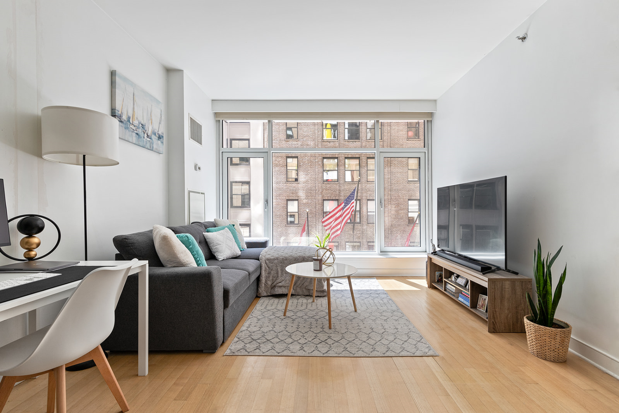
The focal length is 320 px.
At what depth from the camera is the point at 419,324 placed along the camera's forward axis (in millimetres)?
2863

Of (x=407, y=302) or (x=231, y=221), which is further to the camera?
(x=231, y=221)

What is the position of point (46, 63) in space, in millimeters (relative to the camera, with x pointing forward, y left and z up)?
(2102, 1756, 953)

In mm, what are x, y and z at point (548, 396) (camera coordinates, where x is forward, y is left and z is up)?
(1756, -1329, -1056)

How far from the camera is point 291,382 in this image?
1.91 m

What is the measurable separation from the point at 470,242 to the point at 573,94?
1572mm

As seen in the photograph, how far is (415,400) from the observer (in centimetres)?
171

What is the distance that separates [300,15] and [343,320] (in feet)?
9.04

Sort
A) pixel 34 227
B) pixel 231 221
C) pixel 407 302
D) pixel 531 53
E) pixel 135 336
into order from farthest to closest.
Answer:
pixel 231 221 > pixel 407 302 > pixel 531 53 > pixel 135 336 > pixel 34 227

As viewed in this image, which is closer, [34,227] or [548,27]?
[34,227]

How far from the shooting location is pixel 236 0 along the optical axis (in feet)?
8.32

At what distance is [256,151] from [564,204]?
4121 millimetres

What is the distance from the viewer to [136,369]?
2078 mm

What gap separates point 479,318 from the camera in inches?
119

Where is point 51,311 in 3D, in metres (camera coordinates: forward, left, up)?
(2.21, 1.81, -0.73)

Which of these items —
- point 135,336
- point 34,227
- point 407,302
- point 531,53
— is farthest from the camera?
point 407,302

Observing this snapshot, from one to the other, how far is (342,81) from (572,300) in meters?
3.37

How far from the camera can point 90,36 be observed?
2521 millimetres

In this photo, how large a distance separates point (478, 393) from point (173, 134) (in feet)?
12.7

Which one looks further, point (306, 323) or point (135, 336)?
point (306, 323)

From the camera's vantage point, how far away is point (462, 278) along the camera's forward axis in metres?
3.36

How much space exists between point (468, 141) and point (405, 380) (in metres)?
3.08

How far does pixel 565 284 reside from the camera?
241cm
